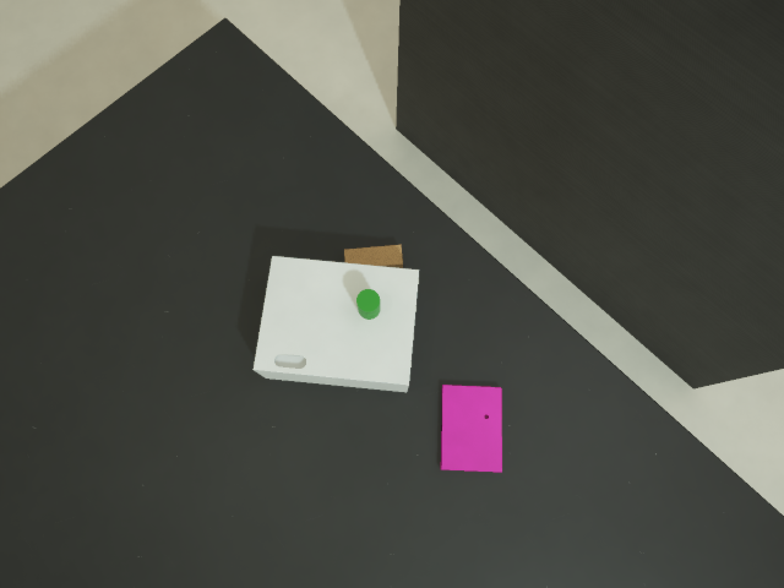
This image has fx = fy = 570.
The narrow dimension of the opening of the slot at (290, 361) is 1.2 cm.
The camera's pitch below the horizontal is 74 deg.
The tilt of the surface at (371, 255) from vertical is 90 deg.
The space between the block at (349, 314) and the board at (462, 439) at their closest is 3.6 cm.
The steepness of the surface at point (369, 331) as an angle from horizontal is 0 deg.
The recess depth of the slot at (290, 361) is 0.8 cm.
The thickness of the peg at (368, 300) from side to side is 2.2 cm.
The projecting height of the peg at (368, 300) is 3.0 cm.
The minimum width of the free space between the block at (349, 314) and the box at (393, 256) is 0.8 cm.
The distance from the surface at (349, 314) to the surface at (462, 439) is 16.8 cm.
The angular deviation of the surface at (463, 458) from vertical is 90 deg.
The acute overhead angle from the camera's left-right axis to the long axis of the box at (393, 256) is 6 deg.
